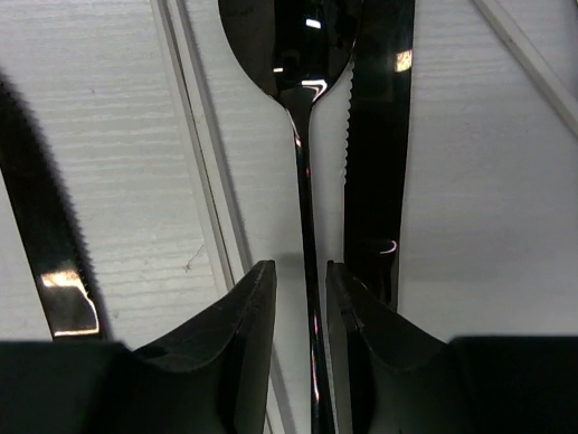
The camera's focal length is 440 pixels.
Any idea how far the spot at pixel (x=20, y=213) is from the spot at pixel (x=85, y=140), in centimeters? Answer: 3.5 centimeters
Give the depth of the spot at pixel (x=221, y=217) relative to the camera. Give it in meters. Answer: 0.151 meters
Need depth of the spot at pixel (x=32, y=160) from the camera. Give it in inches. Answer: 5.7 inches
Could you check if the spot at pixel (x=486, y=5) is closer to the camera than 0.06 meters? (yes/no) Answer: no
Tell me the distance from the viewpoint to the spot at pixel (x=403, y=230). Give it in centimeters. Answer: 15.0 centimeters
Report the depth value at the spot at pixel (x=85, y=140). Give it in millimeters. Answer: 144 millimeters
